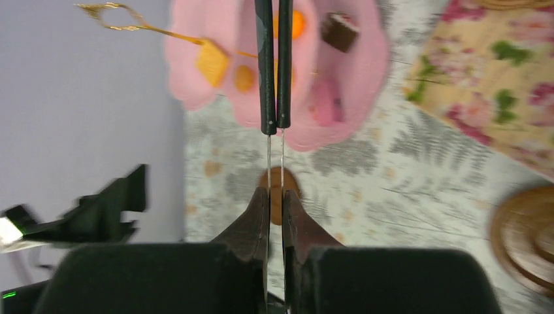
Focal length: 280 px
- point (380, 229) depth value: 399 millimeters
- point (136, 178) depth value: 422 millimeters
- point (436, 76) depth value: 337 millimeters
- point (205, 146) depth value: 716 millimeters
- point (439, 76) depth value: 335 millimeters
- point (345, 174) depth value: 436 millimeters
